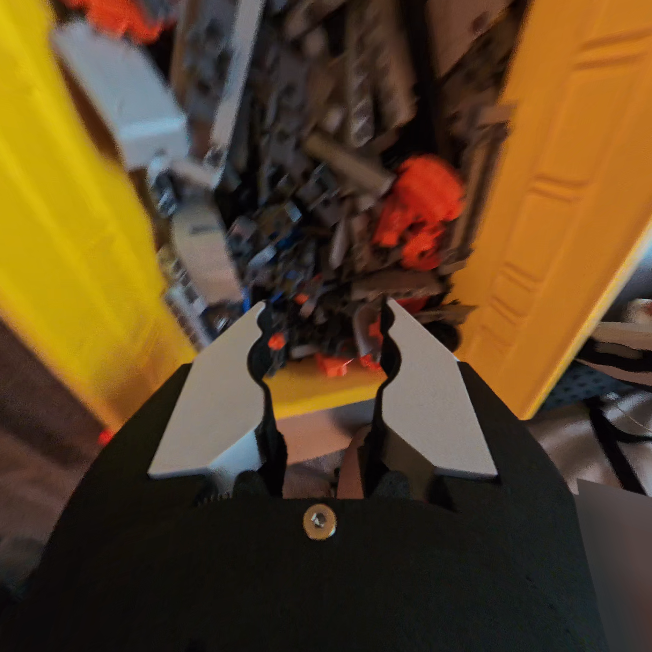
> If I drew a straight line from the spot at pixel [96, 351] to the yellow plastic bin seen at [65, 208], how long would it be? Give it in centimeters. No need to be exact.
~5 centimeters
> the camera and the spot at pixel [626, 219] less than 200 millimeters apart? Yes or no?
yes
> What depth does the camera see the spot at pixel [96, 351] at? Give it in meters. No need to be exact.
~0.10 meters
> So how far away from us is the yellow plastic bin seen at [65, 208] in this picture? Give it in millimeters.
~90 millimeters
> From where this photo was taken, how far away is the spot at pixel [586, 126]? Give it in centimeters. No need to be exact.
~12 centimeters
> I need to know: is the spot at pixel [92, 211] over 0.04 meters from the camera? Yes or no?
yes
